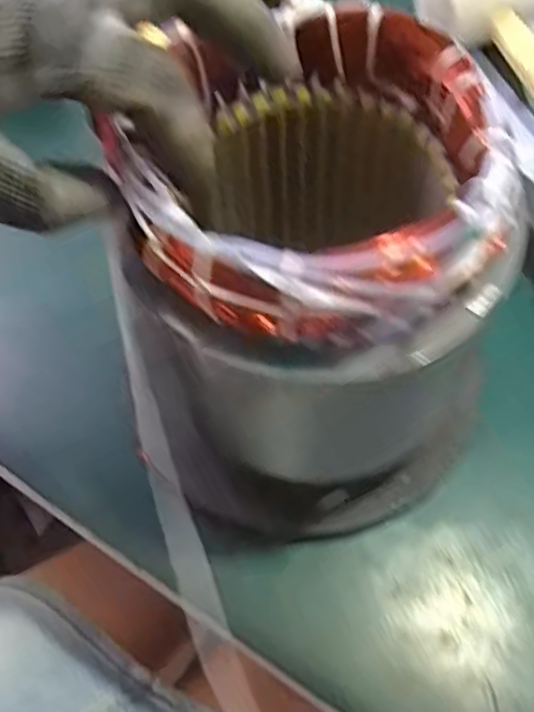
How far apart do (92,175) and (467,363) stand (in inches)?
8.61

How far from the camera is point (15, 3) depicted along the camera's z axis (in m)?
0.20

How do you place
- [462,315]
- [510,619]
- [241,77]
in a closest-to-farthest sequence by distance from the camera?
[462,315], [241,77], [510,619]

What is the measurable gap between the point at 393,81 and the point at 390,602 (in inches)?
9.71

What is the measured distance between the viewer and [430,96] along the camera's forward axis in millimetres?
270

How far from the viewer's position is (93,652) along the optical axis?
49.1 cm

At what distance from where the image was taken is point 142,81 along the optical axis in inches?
8.33

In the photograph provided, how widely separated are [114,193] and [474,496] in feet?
0.78

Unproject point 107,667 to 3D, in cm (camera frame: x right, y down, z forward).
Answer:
(-11.4, 22.6, 48.6)

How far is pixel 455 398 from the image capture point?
0.36 meters

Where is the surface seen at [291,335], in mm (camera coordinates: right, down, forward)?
(8, -6, 225)

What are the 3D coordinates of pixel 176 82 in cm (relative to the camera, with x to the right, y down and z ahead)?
(-2.6, -7.9, 21.7)

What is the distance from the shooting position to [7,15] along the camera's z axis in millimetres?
204

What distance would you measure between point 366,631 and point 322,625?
2.4cm

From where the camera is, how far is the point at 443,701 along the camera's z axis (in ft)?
1.09

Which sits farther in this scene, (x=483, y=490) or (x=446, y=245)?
(x=483, y=490)

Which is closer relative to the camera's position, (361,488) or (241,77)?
(241,77)

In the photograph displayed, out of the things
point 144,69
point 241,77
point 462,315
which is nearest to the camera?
point 144,69

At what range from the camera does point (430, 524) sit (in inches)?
13.73

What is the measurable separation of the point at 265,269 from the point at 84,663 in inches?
15.23

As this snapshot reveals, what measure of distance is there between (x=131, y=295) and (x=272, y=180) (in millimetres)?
97

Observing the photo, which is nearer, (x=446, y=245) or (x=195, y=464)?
(x=446, y=245)

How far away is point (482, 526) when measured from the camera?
1.149 feet
